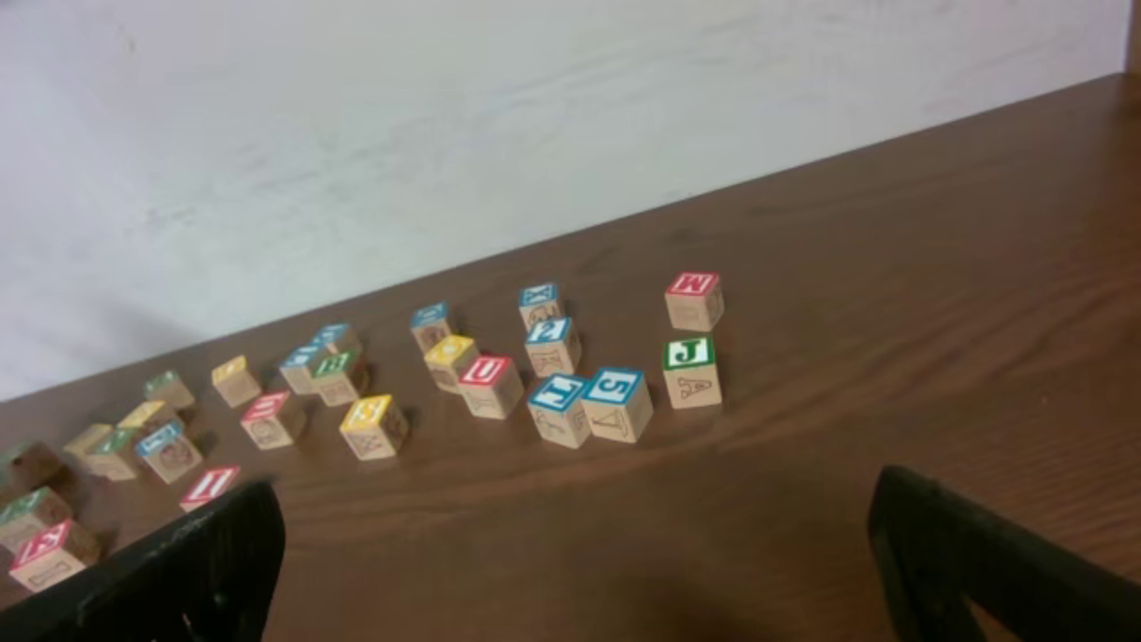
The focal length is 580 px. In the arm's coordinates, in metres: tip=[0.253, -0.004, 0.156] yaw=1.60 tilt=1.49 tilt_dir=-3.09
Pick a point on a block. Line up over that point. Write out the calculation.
Block: pixel (696, 304)
Spot straight below the gripper: below the image
Gap right in the image ≈ 0.053 m
Gap up in the image ≈ 0.287 m
Image right, in the arm's axes = (cos(yaw), sin(yaw)) = (cos(1.60), sin(1.60)) = (-0.029, 1.000)
Image up, in the arm's axes = (-sin(yaw), cos(yaw)) = (-1.000, -0.029)
Move = gap right × image right + gap up × image up = 0.053 × (-0.029, 1.000) + 0.287 × (-1.000, -0.029) = (-0.289, 0.045) m
Target = tip + move = (0.253, -0.004) + (-0.289, 0.045) = (-0.036, 0.041) m
Length of the move = √((-0.289)² + 0.045²) = 0.292 m
Lined up before moving (within 0.02 m)? 0.292 ≥ 0.02, so no
